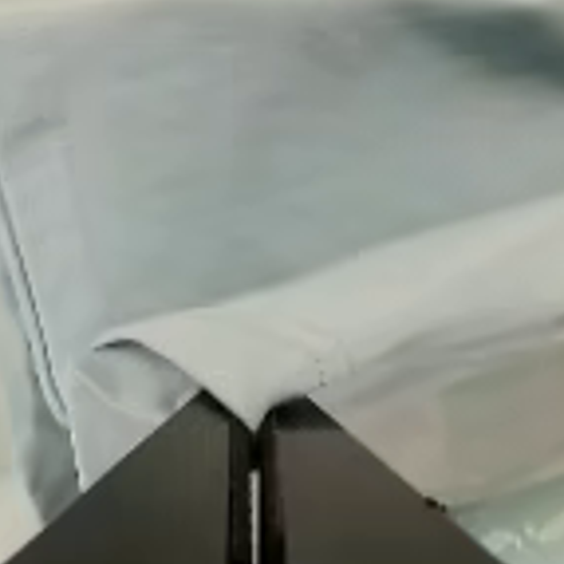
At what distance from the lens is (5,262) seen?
0.887 ft

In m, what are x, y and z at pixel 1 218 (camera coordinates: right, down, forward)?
(-0.080, -0.018, 0.270)

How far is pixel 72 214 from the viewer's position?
0.902 ft

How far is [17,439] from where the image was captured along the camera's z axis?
273 millimetres

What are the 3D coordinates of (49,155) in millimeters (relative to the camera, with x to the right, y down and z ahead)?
(-68, -37, 275)

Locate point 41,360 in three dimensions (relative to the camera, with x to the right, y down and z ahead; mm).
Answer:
(-69, 23, 271)

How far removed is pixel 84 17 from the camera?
11.09 inches

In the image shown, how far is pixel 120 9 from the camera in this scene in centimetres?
28.5

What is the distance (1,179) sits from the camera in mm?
270

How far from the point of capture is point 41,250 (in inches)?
10.68

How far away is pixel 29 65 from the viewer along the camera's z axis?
0.276m

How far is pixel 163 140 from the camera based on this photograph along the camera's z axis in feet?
0.938
